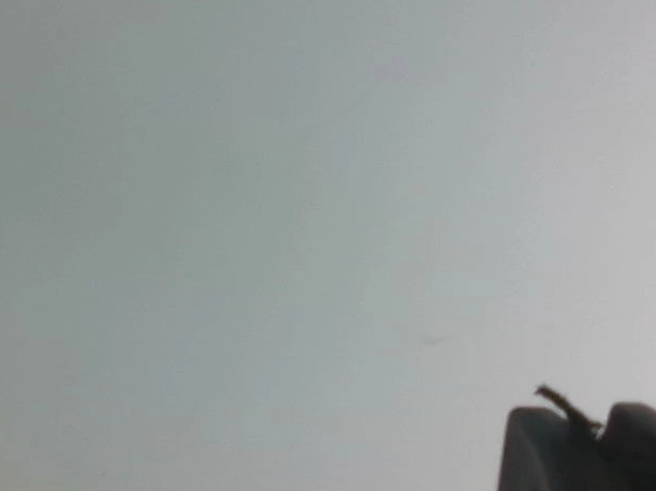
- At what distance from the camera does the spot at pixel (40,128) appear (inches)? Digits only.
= 22.5
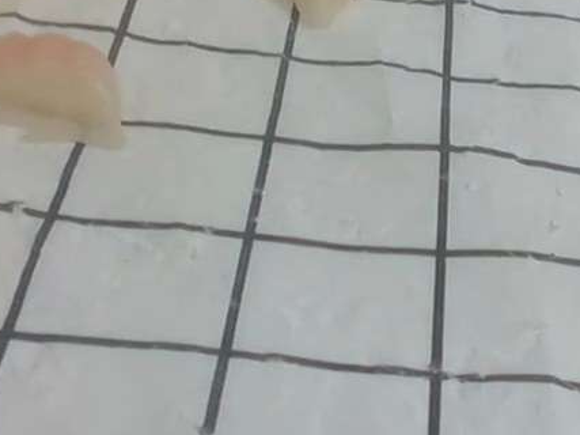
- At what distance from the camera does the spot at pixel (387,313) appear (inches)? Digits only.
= 11.5
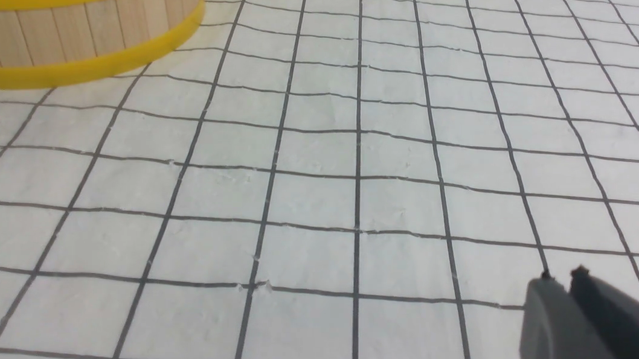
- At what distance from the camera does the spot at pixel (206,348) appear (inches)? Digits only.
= 9.0
